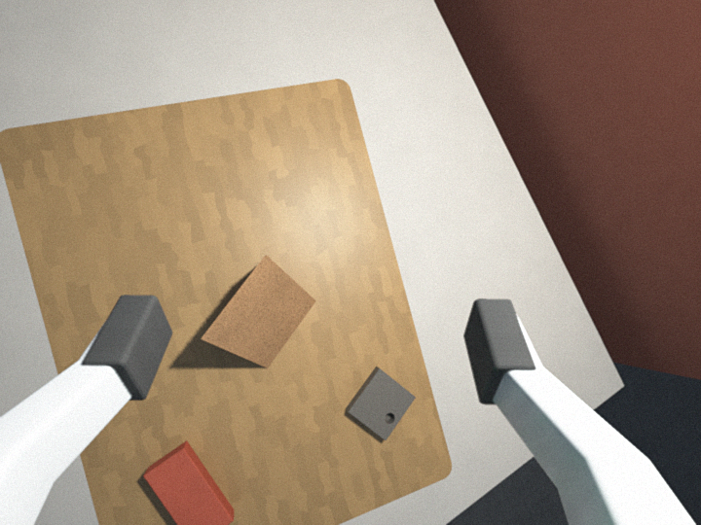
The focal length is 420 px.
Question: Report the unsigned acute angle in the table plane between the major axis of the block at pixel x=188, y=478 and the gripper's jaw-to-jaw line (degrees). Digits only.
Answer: 57

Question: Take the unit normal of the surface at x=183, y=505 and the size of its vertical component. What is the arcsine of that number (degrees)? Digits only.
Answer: 90

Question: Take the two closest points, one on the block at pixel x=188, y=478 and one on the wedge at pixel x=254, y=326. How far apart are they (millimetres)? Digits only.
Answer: 124

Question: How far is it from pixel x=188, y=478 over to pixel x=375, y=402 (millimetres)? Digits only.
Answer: 243

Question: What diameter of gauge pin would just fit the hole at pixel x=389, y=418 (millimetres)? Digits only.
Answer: 15

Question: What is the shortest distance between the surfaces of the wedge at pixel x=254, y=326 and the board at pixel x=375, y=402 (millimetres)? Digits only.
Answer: 118

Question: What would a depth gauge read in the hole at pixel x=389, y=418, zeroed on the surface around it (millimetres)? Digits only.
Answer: 14

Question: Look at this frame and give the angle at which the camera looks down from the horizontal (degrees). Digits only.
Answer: 76

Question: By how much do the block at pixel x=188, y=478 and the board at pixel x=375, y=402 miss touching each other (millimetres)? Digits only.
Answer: 182

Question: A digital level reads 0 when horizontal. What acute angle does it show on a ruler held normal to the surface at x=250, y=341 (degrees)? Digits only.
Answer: 39

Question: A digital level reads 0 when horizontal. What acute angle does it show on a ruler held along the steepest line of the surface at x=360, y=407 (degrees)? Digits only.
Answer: 0

